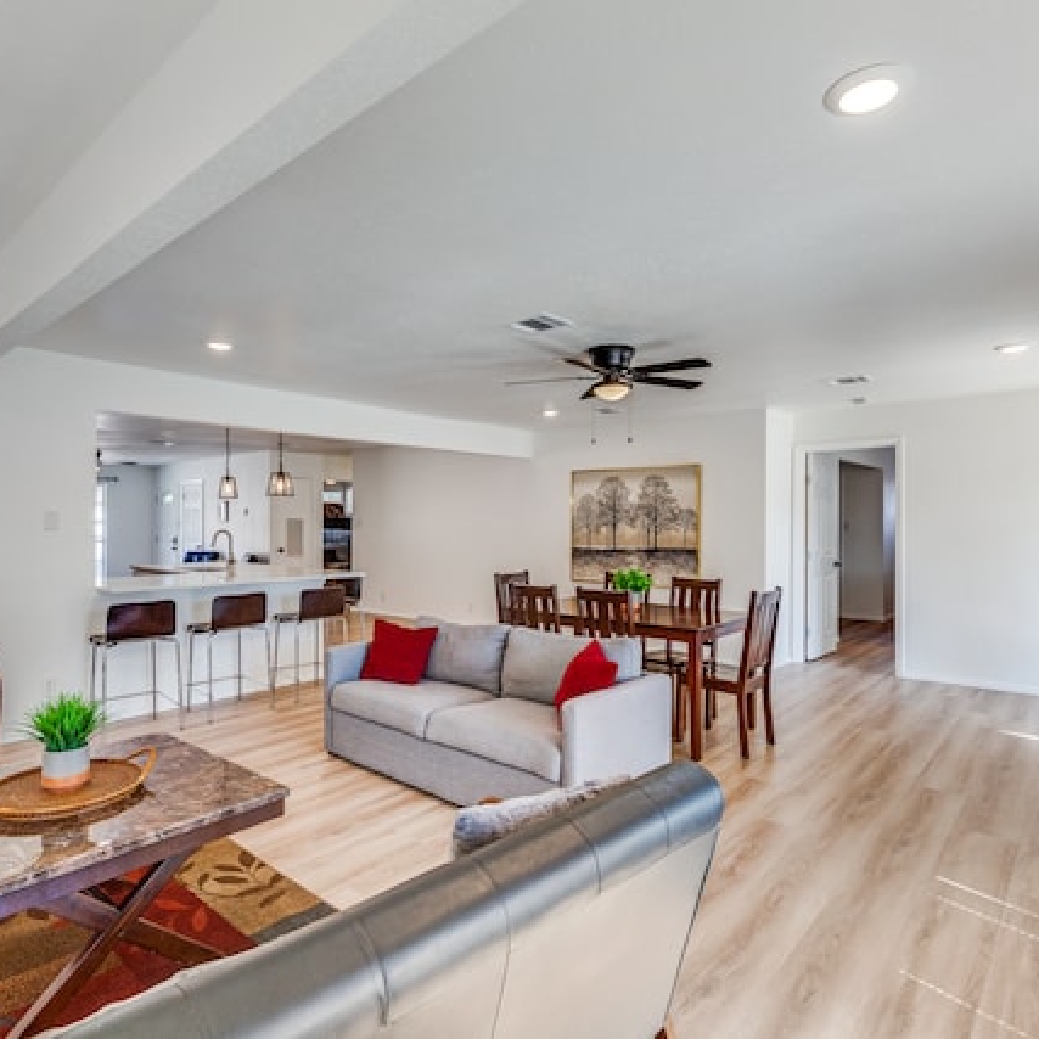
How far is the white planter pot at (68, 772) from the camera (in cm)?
205.7
